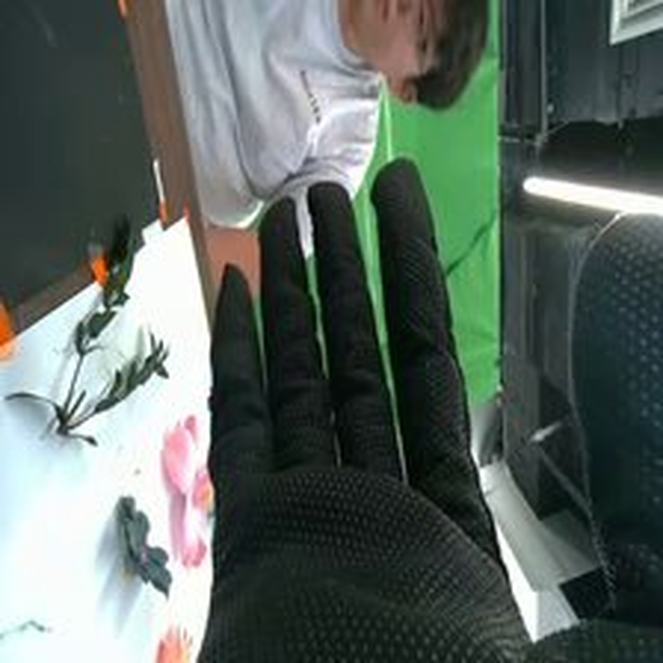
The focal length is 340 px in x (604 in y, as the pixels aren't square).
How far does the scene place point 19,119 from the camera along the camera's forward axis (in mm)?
178

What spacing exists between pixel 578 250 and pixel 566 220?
185 millimetres

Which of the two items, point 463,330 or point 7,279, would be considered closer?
point 7,279

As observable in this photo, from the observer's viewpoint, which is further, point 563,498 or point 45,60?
point 563,498

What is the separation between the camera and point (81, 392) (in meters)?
0.196

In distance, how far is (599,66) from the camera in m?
1.872

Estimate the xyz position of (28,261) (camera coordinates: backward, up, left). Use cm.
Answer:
(-17.2, 2.0, 15.9)

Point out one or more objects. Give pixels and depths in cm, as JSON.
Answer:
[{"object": "leafy stem", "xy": [122, 383], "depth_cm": 23.6}, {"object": "dark flower", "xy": [137, 546], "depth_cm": 21.7}, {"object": "pink flower", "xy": [182, 489], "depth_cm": 28.9}]

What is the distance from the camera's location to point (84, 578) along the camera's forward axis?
0.601 ft

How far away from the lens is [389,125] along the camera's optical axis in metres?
1.382

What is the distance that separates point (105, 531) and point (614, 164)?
2537 mm

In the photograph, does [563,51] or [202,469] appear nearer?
[202,469]

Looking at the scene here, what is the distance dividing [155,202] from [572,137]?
257.2cm

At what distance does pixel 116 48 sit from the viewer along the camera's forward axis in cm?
28.5

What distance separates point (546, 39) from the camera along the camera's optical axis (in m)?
2.145

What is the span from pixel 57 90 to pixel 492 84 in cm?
149.9

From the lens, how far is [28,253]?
173mm

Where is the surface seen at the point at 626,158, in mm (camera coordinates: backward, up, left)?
(-1859, 538, -1634)
